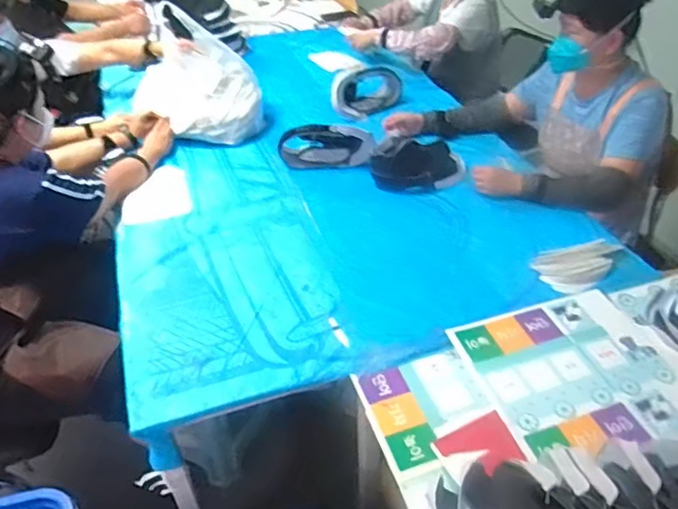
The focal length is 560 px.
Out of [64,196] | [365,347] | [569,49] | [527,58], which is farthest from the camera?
[527,58]

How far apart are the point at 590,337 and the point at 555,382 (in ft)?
0.53

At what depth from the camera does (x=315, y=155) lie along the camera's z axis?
69.88 inches

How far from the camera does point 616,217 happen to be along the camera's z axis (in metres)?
1.64

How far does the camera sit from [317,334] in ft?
3.97

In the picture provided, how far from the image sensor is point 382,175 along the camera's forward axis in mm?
1643

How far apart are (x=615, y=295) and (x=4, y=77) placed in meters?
1.47

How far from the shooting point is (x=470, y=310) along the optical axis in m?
1.25

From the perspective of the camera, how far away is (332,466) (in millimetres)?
1447

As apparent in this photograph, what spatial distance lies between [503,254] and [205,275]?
737 millimetres

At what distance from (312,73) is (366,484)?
64.18 inches

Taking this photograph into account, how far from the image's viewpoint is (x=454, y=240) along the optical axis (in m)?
1.46

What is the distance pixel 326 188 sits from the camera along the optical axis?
165.5 centimetres

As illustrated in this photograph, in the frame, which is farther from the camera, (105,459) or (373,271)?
(105,459)

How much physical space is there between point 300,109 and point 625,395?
56.93 inches

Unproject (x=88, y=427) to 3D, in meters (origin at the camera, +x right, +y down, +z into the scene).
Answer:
(-0.932, 0.643, 2.117)

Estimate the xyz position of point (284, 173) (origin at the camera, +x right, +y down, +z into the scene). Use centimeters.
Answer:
(-16.7, -25.0, 174.1)

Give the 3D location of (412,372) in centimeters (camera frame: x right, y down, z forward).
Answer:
(14.8, 23.5, 112.5)

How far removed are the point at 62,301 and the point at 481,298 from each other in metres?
0.99

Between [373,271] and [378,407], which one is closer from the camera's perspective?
[378,407]

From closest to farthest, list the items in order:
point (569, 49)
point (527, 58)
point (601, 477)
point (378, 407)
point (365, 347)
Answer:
1. point (601, 477)
2. point (378, 407)
3. point (365, 347)
4. point (569, 49)
5. point (527, 58)

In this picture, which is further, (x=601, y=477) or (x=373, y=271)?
(x=373, y=271)

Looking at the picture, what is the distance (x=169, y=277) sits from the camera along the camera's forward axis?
1.37 m
